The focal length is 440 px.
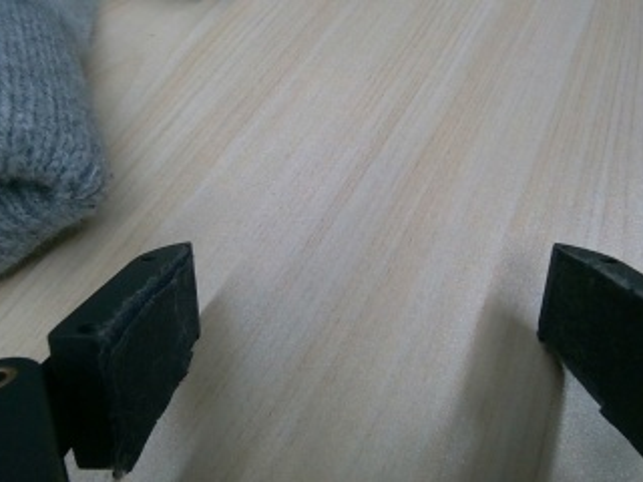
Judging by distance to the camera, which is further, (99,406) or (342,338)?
(342,338)

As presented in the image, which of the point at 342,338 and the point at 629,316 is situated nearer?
the point at 629,316

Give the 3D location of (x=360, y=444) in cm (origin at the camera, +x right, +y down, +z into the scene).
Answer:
(0.9, 4.5, 9.6)

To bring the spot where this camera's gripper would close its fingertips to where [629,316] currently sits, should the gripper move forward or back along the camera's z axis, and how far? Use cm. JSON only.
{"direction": "back", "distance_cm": 4.4}

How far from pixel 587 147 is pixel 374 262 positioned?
0.08m

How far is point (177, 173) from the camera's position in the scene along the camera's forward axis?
12.9cm

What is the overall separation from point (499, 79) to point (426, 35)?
31mm

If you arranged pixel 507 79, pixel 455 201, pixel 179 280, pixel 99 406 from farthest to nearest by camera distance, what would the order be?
1. pixel 507 79
2. pixel 455 201
3. pixel 179 280
4. pixel 99 406

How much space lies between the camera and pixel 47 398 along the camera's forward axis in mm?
55

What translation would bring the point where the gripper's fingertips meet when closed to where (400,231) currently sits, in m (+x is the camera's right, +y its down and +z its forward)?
(0.010, -0.010, 0.006)

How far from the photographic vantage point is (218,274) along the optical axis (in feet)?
0.38

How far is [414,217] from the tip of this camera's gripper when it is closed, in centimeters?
2.1

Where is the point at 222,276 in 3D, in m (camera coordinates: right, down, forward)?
(-0.026, 0.009, 0.114)

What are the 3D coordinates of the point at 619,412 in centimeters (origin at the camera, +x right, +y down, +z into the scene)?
(5.0, 2.9, 7.2)

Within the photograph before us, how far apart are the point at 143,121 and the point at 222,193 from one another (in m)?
0.04

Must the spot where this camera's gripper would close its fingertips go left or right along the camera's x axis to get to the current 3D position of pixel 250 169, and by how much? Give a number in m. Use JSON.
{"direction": "left", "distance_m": 0.033}

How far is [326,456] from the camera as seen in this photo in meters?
0.10

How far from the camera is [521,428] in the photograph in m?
0.10

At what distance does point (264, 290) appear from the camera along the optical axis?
0.11m

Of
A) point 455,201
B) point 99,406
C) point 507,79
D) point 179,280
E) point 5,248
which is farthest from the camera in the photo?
point 507,79

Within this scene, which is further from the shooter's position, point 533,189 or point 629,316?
point 533,189

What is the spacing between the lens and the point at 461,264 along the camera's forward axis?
0.12m

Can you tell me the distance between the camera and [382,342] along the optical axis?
0.348 feet

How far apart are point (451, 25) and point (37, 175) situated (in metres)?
0.14

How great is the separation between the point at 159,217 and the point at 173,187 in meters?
0.01

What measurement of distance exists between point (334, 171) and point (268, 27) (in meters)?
0.07

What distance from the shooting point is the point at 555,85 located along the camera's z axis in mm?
144
